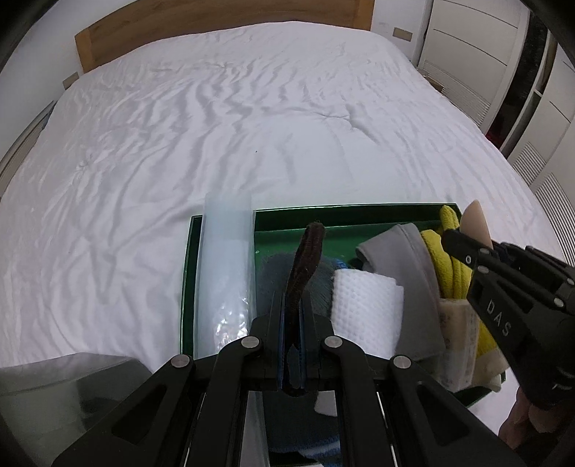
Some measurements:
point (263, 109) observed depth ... 310 millimetres.
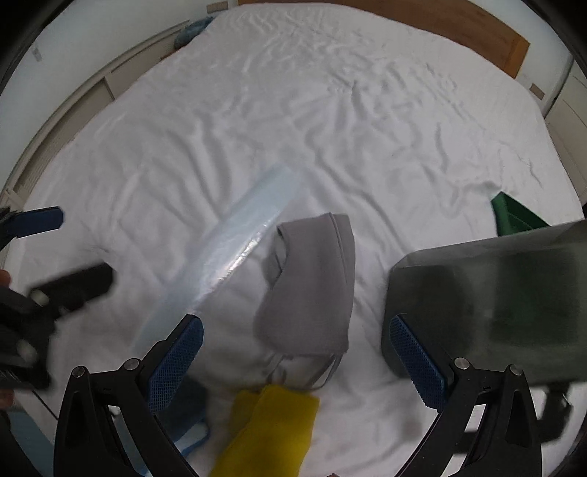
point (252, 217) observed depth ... 245 millimetres.
